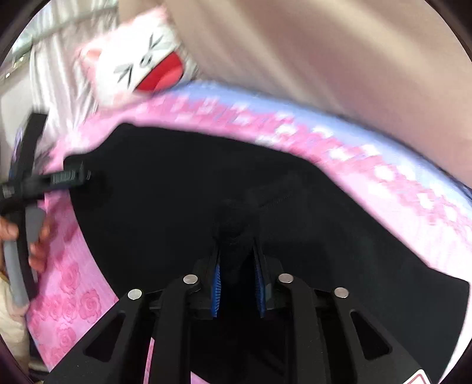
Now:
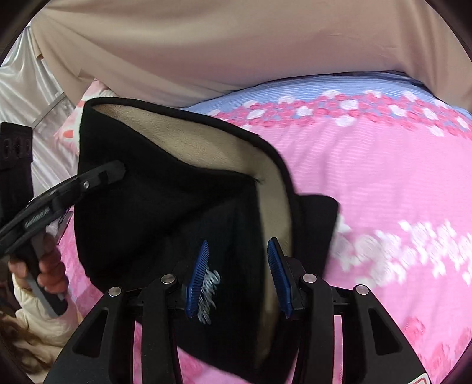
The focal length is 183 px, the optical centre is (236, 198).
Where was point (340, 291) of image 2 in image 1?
on the gripper
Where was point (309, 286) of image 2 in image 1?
on the gripper
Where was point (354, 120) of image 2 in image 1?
[455, 233]
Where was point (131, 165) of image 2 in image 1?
moved
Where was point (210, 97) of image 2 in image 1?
[311, 103]
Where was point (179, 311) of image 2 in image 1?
on the gripper
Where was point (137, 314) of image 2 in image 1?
on the gripper
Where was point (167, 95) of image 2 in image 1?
[254, 68]
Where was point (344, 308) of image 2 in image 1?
on the gripper
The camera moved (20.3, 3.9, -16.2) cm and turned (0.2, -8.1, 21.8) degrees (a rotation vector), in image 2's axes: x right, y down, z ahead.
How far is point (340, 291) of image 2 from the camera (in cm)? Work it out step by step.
Match in image 1: it moves with the camera, so can't triangulate
Depth ≈ 7.0 cm
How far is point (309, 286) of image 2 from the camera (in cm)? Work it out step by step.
Match in image 1: it moves with the camera, so can't triangulate
Depth ≈ 6.9 cm
